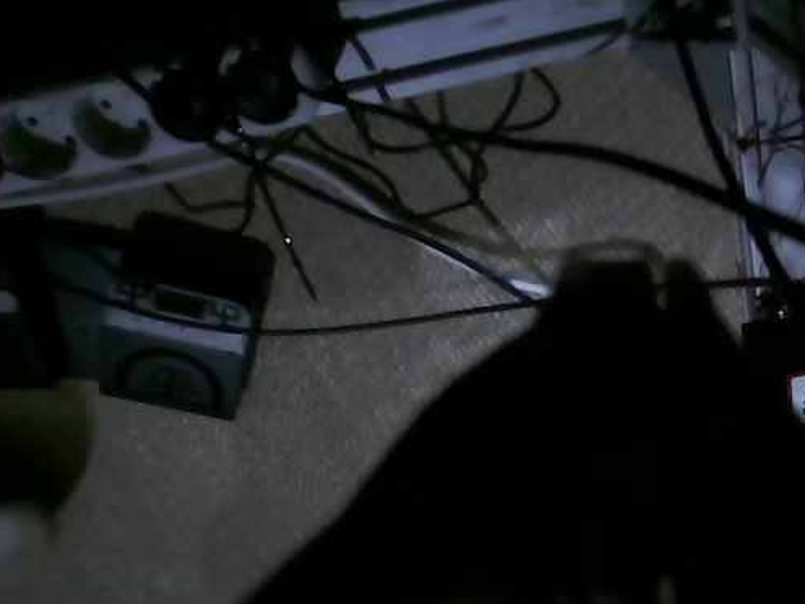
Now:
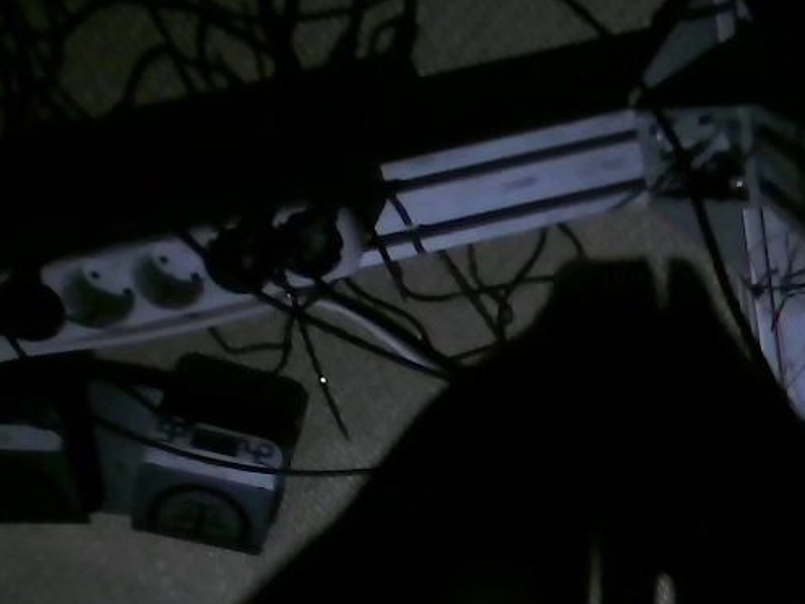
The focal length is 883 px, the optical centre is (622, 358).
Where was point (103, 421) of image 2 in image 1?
[59, 281]
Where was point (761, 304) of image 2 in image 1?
[748, 159]
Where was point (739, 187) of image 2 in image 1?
[726, 27]
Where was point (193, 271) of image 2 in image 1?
[139, 118]
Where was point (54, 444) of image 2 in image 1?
[9, 305]
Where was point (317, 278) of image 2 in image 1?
[273, 126]
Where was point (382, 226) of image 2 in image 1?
[342, 71]
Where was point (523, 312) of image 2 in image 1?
[498, 168]
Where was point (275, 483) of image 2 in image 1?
[244, 346]
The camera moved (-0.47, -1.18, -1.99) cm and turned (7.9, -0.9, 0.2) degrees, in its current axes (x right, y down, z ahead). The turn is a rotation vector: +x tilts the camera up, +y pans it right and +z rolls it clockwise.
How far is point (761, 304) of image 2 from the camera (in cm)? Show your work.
In image 1: (748, 159)
Lens distortion: small
With the camera's turn undone = (748, 159) rotated by (-7.9, 0.9, -0.2) degrees = (759, 283)
Shift in y = 283 - 304 = -21 px
Pixels from centre = 283 - 358 = -75 px
Depth = (focal length * move down - pixels from centre * move ahead) / shift = (883 * (-1.18) - (-75) * (-1.99)) / (-21) = (-1041.94 - 149.25) / (-21) = -1191.19 / (-21) = 56.7 cm
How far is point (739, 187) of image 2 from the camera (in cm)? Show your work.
In image 1: (726, 27)
Lens distortion: small
With the camera's turn undone = (726, 27) rotated by (-7.9, 0.9, -0.2) degrees = (735, 159)
Shift in y = 159 - 187 = -28 px
Pixels from centre = 159 - 358 = -199 px
Depth = (focal length * move down - pixels from centre * move ahead) / shift = (883 * (-1.18) - (-199) * (-1.99)) / (-28) = (-1041.94 - 396.01) / (-28) = -1437.95 / (-28) = 51.4 cm
